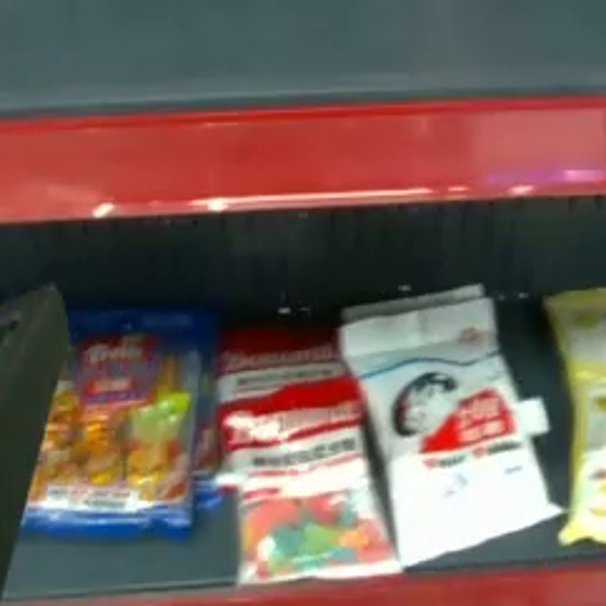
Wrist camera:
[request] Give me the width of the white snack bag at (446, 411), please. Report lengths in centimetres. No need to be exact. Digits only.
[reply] 13
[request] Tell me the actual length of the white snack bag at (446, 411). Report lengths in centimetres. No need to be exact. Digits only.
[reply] 21
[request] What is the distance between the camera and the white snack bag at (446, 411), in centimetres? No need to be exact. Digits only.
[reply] 68
